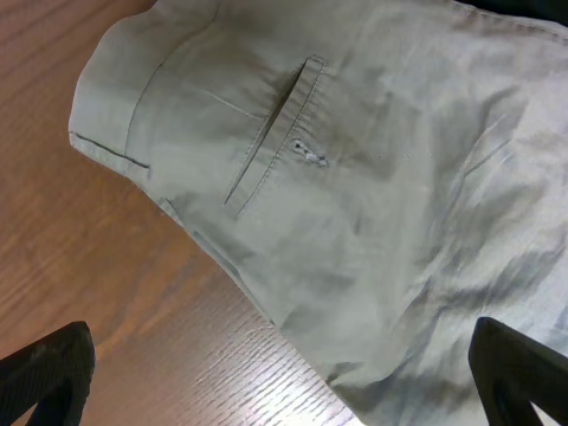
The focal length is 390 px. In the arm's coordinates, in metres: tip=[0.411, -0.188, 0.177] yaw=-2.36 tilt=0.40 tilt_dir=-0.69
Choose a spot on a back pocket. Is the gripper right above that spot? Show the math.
Back pocket: pixel (276, 136)
Where the gripper would land: (289, 259)
Gap right in the picture ~ -0.007 m
Gap up in the picture ~ 0.073 m
Picture right, in the arm's axes = (cos(yaw), sin(yaw)) = (cos(-2.36), sin(-2.36)) = (-0.710, -0.704)
Picture up, in the arm's axes = (-sin(yaw), cos(yaw)) = (0.704, -0.710)
Move = gap right * picture right + gap up * picture up = -0.007 * (-0.710, -0.704) + 0.073 * (0.704, -0.710) = (0.056, -0.047) m
Goal = tip + move = (0.411, -0.188) + (0.056, -0.047) = (0.467, -0.235) m
Distance to move = sqrt(0.056**2 + (-0.047)**2) = 0.073 m
Lined up (within 0.02 m)? 0.073 >= 0.02, so no
